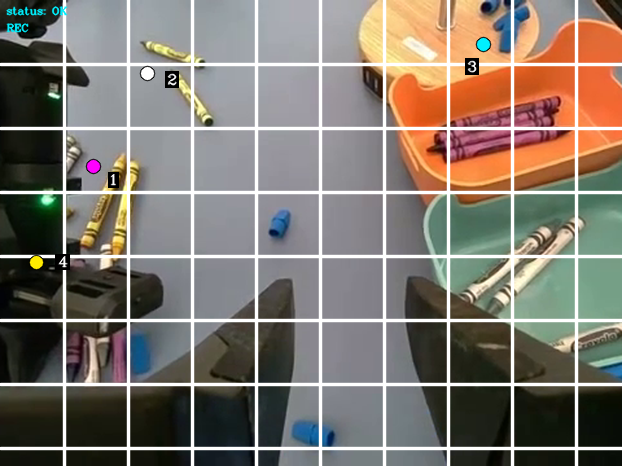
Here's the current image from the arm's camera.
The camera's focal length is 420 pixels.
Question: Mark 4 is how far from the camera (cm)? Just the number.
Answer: 23.6

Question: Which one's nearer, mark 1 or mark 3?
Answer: mark 3

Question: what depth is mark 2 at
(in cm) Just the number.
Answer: 42.5

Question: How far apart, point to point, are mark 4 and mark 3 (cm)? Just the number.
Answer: 33.9

